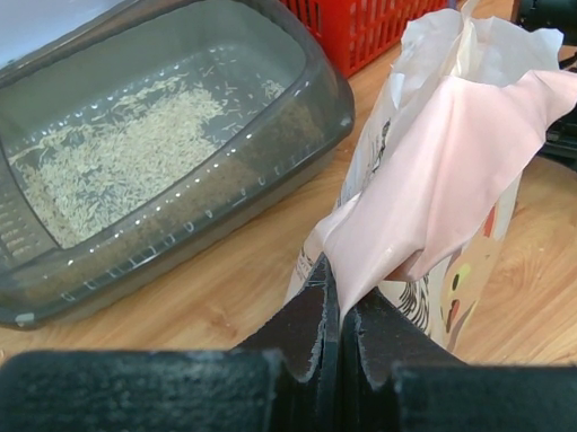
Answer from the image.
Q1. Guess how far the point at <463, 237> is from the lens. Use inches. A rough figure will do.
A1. 4 in

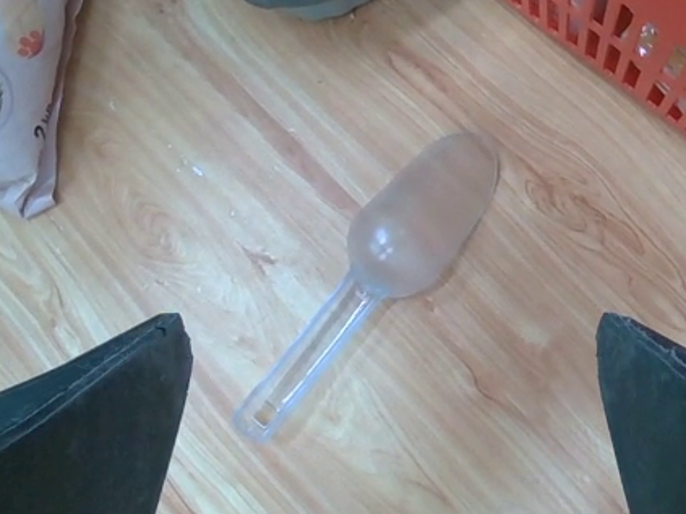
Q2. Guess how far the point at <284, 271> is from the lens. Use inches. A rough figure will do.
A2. 18 in

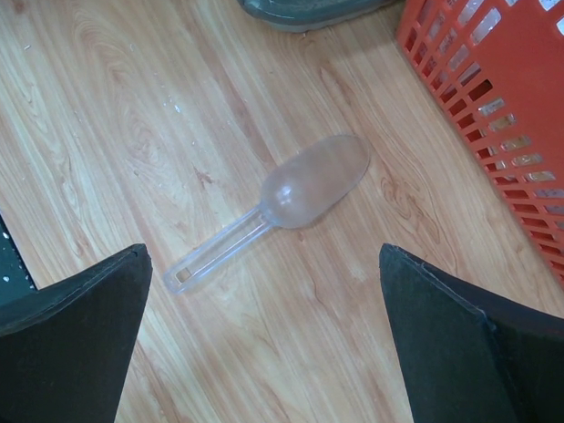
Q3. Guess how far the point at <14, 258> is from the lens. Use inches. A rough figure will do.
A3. 15 in

